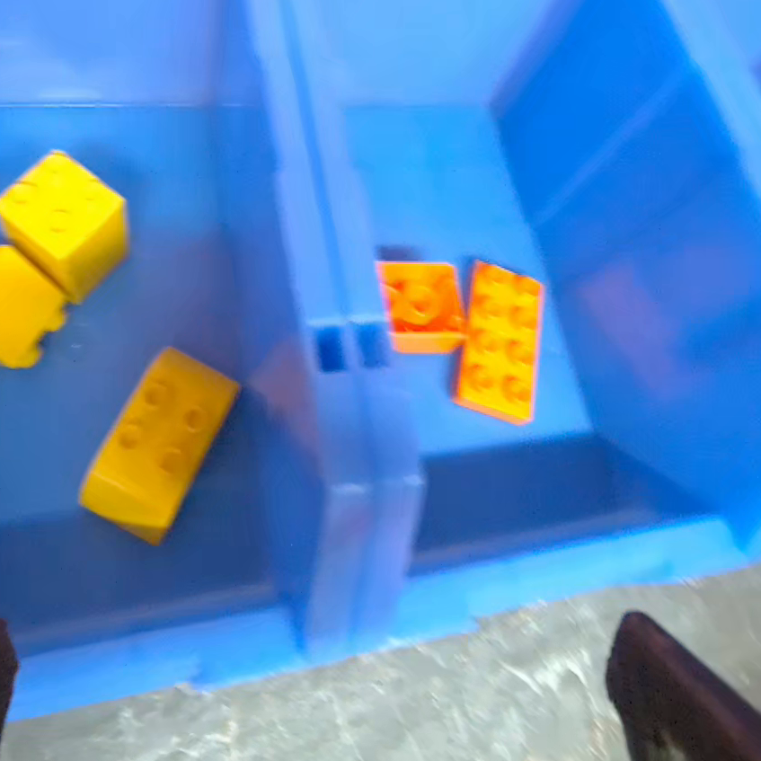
**Question:** Would the centre of the photo get closer to the orange brick near (x=499, y=356) if the orange brick near (x=499, y=356) were nudged slightly rightward?
**Answer:** No.

**Question:** If the orange brick near (x=499, y=356) were pushed to the left in the image, would it end up nearer the photo's centre?
**Answer:** Yes.

